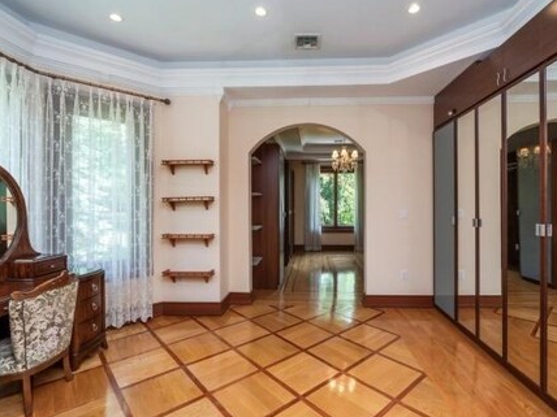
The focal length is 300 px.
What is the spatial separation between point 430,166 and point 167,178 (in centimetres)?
327

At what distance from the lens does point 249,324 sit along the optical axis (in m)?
3.43

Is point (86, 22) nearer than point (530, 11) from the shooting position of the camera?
No

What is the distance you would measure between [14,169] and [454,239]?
4.18 m

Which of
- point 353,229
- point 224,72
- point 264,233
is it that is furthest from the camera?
point 353,229

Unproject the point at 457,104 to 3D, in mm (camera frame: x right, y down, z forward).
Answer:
(1920, -1104, 3091)

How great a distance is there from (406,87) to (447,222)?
165cm

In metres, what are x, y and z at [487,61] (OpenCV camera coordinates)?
(1.88, -1.31, 2.58)

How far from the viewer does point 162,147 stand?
148 inches

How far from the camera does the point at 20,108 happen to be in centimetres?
281

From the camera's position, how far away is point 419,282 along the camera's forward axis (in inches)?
147

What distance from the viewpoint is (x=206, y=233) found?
3.71m

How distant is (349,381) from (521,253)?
1.65m

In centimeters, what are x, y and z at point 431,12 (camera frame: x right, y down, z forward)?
(130, -165, 249)

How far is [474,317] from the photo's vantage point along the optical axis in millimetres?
2763

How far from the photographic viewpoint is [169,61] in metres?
3.62

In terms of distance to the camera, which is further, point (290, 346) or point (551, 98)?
point (290, 346)

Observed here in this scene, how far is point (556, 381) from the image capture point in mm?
1778

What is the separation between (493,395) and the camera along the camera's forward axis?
195 cm

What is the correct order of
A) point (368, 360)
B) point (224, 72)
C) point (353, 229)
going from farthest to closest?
point (353, 229) → point (224, 72) → point (368, 360)

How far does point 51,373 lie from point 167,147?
2.43 m

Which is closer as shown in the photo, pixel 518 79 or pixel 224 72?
pixel 518 79

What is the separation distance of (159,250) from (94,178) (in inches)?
41.0
